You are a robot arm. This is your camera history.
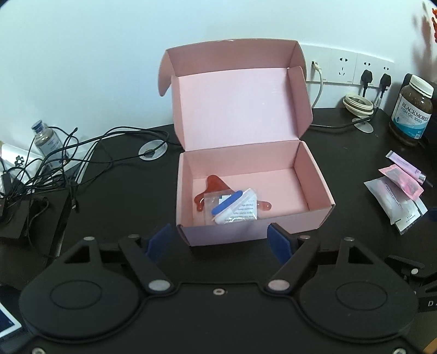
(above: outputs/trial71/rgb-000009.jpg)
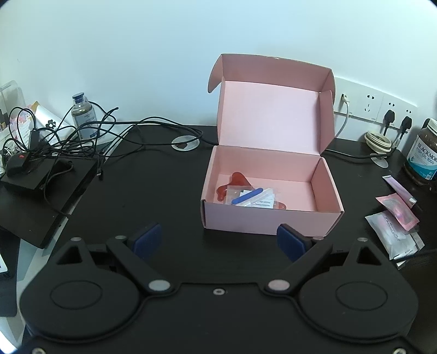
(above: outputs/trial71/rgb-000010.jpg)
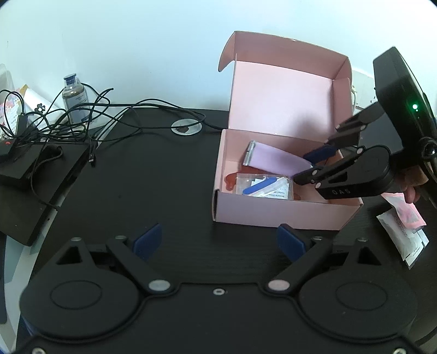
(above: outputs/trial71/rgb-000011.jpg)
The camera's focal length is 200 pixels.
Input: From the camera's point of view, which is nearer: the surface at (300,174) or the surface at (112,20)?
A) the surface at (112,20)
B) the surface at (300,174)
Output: B
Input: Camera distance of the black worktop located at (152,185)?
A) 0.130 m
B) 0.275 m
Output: B
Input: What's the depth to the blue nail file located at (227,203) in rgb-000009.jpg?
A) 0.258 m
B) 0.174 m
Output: A
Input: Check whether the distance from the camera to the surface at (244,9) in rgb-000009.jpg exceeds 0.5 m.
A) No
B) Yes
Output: A
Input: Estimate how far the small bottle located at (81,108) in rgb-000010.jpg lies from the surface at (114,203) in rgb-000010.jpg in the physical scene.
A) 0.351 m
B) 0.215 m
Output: A
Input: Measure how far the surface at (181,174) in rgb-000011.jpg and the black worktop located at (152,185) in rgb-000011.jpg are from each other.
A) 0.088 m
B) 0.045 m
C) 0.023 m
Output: B
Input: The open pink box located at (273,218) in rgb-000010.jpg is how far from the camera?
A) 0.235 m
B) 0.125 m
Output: A
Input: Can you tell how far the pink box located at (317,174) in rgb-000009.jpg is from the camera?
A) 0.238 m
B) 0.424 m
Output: A
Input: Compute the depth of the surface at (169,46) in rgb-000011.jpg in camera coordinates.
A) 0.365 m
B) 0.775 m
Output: A
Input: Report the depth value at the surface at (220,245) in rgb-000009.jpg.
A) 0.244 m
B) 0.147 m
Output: A
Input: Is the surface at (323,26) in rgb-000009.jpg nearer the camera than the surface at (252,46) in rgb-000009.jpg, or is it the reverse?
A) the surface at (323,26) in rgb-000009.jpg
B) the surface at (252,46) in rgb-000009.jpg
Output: B
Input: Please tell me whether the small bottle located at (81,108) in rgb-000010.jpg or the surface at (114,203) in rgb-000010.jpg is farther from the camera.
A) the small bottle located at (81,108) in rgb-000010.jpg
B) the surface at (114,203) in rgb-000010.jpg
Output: A
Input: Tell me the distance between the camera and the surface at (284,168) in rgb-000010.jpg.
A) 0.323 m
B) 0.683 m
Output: A
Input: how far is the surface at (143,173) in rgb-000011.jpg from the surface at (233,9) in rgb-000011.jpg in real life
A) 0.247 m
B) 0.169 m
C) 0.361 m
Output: C
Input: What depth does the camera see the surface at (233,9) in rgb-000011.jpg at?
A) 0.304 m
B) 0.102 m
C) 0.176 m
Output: A
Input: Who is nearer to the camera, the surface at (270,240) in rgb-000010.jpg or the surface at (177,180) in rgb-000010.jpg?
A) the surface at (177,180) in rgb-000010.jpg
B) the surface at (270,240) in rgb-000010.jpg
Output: B
